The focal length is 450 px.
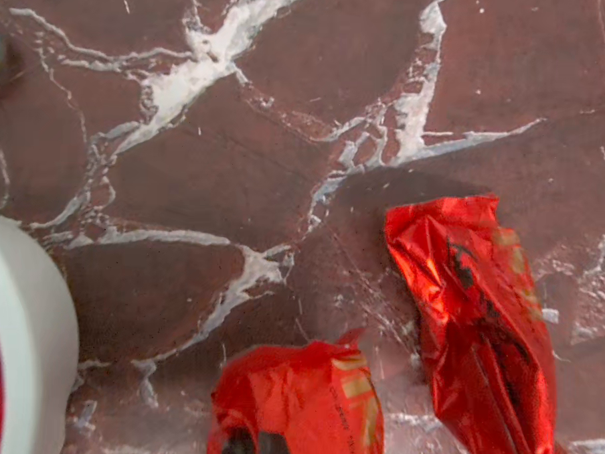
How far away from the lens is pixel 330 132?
0.525 feet

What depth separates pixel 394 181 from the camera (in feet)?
0.537

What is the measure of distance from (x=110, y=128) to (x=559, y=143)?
0.162 metres

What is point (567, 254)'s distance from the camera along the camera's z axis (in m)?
0.174

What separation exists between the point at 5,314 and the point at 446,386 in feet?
0.405

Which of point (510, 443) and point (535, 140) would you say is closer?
point (510, 443)

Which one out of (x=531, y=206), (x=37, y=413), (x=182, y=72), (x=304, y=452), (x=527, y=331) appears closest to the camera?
(x=37, y=413)

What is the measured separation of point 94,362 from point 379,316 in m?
0.097

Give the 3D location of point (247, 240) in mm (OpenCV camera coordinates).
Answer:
(-20, 4, 154)

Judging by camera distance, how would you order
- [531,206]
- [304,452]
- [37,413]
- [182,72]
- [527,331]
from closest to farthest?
[37,413] < [304,452] < [527,331] < [182,72] < [531,206]

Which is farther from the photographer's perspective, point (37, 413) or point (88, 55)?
point (88, 55)

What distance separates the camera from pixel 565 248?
17.4 centimetres

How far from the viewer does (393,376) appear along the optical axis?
16.1 cm

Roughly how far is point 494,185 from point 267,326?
0.094 metres

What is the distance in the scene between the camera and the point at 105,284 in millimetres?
145

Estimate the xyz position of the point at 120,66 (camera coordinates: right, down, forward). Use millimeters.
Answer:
(-64, -52, 148)

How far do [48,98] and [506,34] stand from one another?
0.167 metres

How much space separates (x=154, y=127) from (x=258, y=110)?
0.121 feet

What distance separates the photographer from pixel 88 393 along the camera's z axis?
0.143 m

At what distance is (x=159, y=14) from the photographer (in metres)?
0.151

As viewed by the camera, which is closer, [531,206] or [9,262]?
[9,262]

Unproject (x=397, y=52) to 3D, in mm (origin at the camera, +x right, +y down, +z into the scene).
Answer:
(33, -60, 166)

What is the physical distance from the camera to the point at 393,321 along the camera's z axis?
0.161 meters
